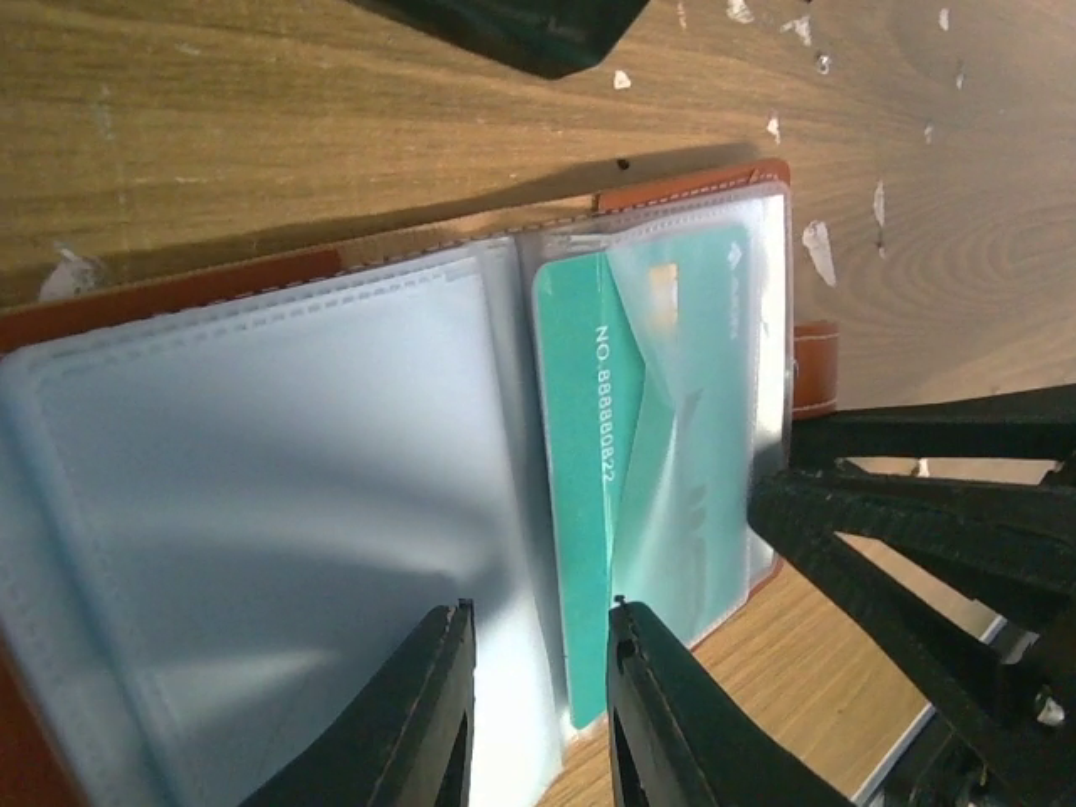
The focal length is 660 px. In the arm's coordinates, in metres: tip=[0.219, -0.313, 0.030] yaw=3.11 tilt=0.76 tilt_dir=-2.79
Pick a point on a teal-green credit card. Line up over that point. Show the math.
Teal-green credit card: pixel (641, 323)
Where the gripper would land: (488, 616)
Gap right in the picture ≈ 0.029 m
Gap up in the picture ≈ 0.045 m
Picture right, in the arm's axes = (cos(yaw), sin(yaw)) = (cos(3.11), sin(3.11)) = (-1.000, 0.032)
Picture up, in the arm's axes = (-sin(yaw), cos(yaw)) = (-0.032, -1.000)
Move = gap right * picture right + gap up * picture up = 0.029 * (-1.000, 0.032) + 0.045 * (-0.032, -1.000) = (-0.030, -0.044) m
Target = tip + move = (0.219, -0.313) + (-0.030, -0.044) = (0.189, -0.357) m
Distance to move = sqrt((-0.030)^2 + (-0.044)^2) = 0.053 m
Already lined up (within 0.02 m)? 0.053 >= 0.02, so no
